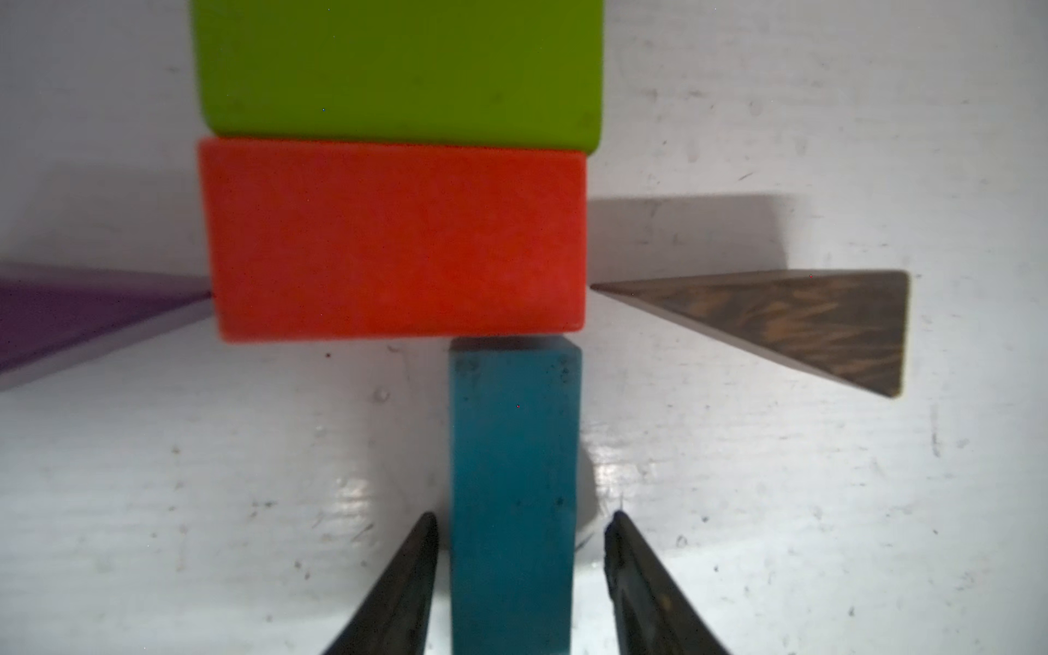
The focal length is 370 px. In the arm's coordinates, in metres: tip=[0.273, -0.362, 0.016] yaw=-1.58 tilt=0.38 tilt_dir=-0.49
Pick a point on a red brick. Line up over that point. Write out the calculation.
Red brick: pixel (391, 238)
Going straight down, the gripper lands at: (522, 528)
Offset right in the picture ≈ -0.025 m
Offset up in the picture ≈ 0.067 m
Picture right, in the arm's axes = (cos(yaw), sin(yaw)) = (cos(-1.58), sin(-1.58)) = (-0.009, -1.000)
Picture up, in the arm's axes = (-sin(yaw), cos(yaw)) = (1.000, -0.009)
Move = offset right × picture right + offset up × picture up = -0.025 × (-0.009, -1.000) + 0.067 × (1.000, -0.009) = (0.067, 0.024) m
Target = tip + move = (0.273, -0.362) + (0.067, 0.024) = (0.340, -0.338) m
Distance to move = √(0.067² + 0.024²) = 0.071 m
Already lined up (within 0.02 m)? 0.071 ≥ 0.02, so no
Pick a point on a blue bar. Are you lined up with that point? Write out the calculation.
Blue bar: pixel (513, 453)
Going straight down, the gripper lands at: (522, 528)
Offset right in the picture ≈ -0.004 m
Offset up in the picture ≈ 0.026 m
Picture right, in the arm's axes = (cos(yaw), sin(yaw)) = (cos(-1.58), sin(-1.58)) = (-0.009, -1.000)
Picture up, in the arm's axes = (-sin(yaw), cos(yaw)) = (1.000, -0.009)
Move = offset right × picture right + offset up × picture up = -0.004 × (-0.009, -1.000) + 0.026 × (1.000, -0.009) = (0.026, 0.004) m
Target = tip + move = (0.273, -0.362) + (0.026, 0.004) = (0.299, -0.358) m
Distance to move = √(0.026² + 0.004²) = 0.026 m
Lined up (within 0.02 m)? 0.026 ≥ 0.02, so no
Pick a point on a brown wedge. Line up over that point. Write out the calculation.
Brown wedge: pixel (794, 323)
Going straight down, the gripper lands at: (522, 528)
Offset right in the picture ≈ 0.050 m
Offset up in the picture ≈ 0.052 m
Picture right, in the arm's axes = (cos(yaw), sin(yaw)) = (cos(-1.58), sin(-1.58)) = (-0.009, -1.000)
Picture up, in the arm's axes = (-sin(yaw), cos(yaw)) = (1.000, -0.009)
Move = offset right × picture right + offset up × picture up = 0.050 × (-0.009, -1.000) + 0.052 × (1.000, -0.009) = (0.052, -0.050) m
Target = tip + move = (0.273, -0.362) + (0.052, -0.050) = (0.325, -0.412) m
Distance to move = √(0.052² + (-0.050)²) = 0.072 m
Already lined up (within 0.02 m)? 0.072 ≥ 0.02, so no
